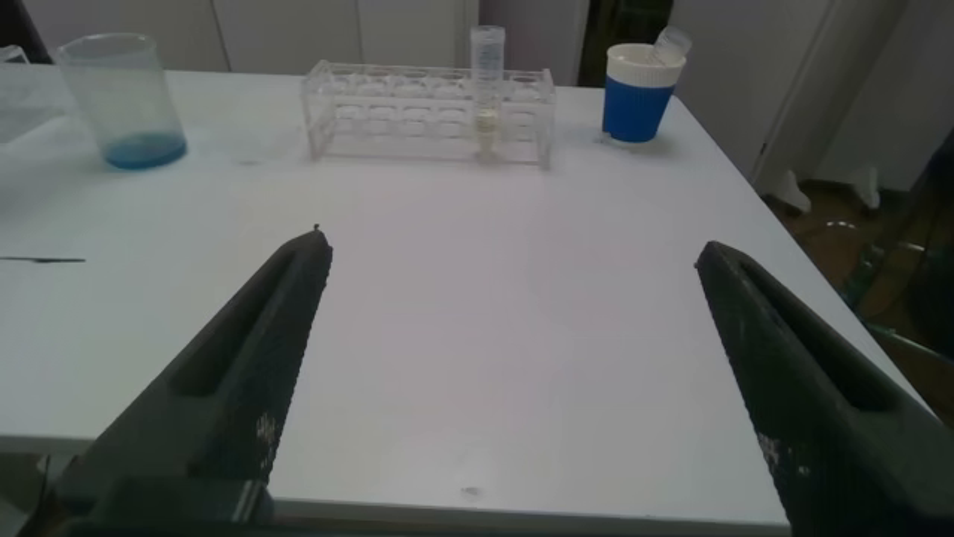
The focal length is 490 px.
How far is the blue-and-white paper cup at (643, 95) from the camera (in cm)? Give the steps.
True span: about 9.7 cm
Edge pixels: (641, 140), (646, 45)
Span in the image = sqrt((646 - 641)^2 + (140 - 45)^2) = 95 px
Distance = focal length * true span / span in the image = 490 * 9.7 / 95 = 50.0 cm
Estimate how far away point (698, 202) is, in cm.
44.3
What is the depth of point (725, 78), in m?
1.46
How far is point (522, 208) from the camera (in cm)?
42.5
